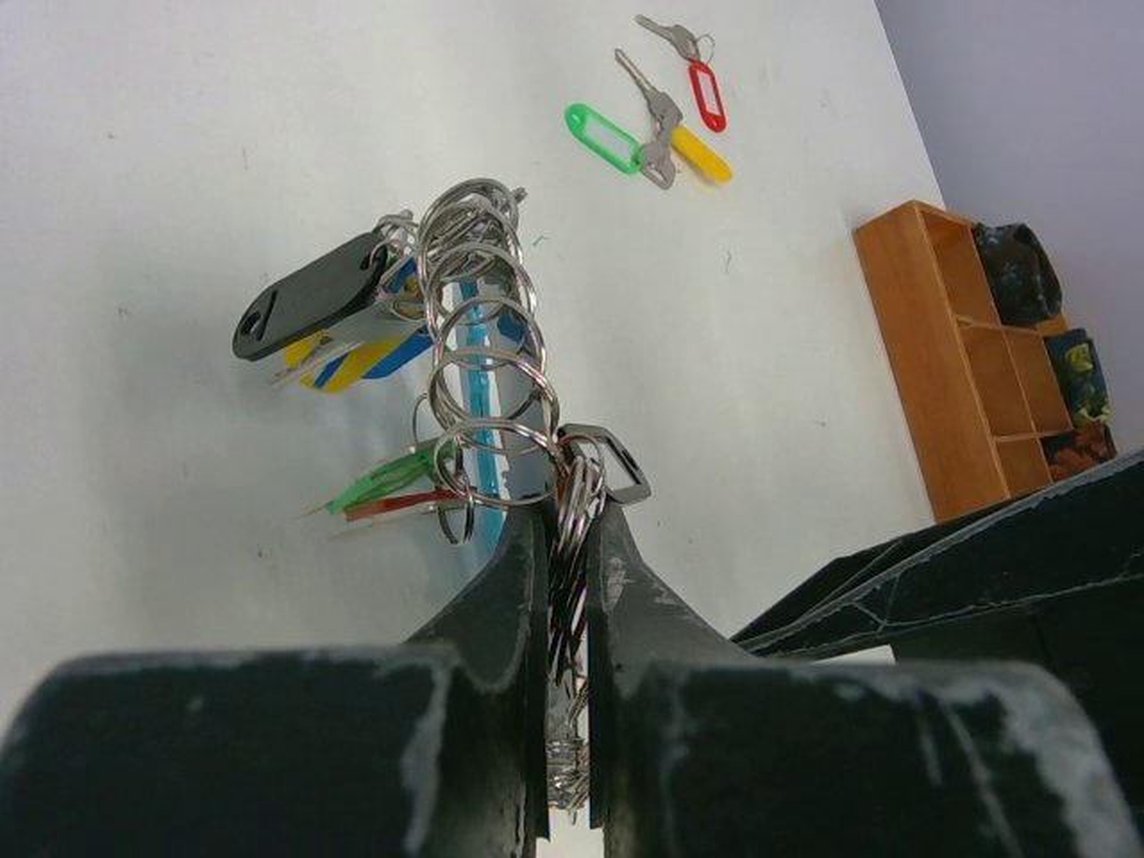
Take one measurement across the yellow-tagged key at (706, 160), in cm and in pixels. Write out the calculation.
True size ≈ 4.1 cm
Opposite edges: (674, 131), (727, 179)
Apparent size = √((727 − 674)² + (179 − 131)²) = 72 px
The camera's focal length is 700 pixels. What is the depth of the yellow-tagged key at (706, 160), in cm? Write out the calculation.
Depth = focal length × true size ÷ apparent size = 700 × 4.1 ÷ 72 = 39.9 cm
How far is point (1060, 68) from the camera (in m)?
0.620
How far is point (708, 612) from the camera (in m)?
0.313
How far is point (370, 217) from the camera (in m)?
0.260
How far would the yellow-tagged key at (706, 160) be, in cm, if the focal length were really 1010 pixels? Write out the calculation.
Depth = focal length × true size ÷ apparent size = 1010 × 4.1 ÷ 72 = 57.5 cm
